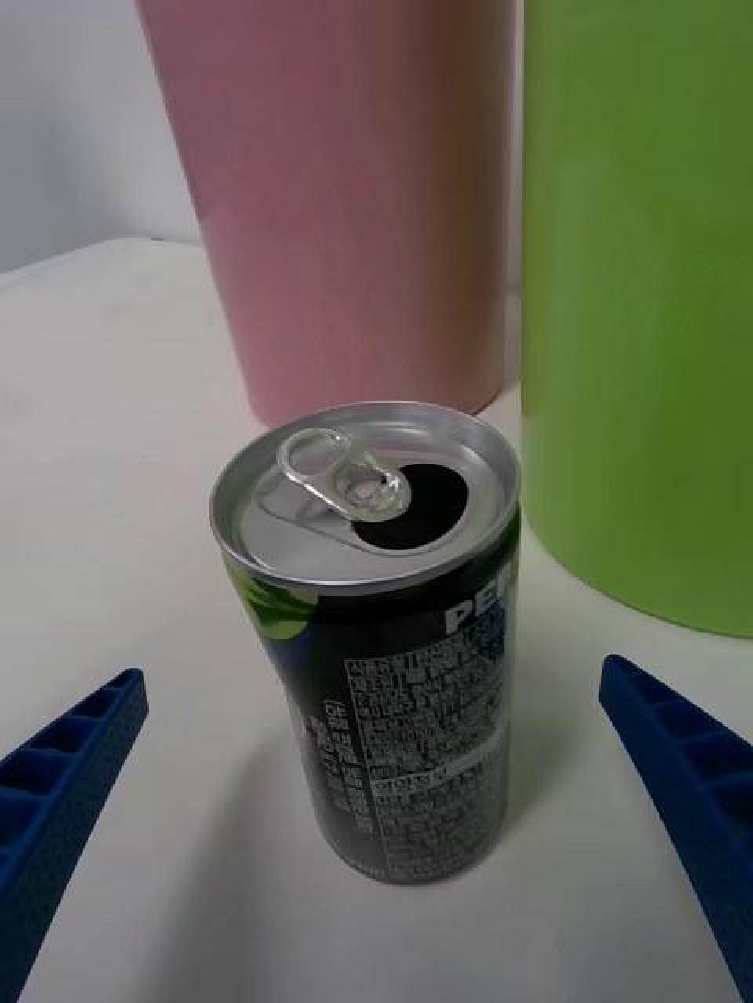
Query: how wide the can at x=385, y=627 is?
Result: 4.4 centimeters
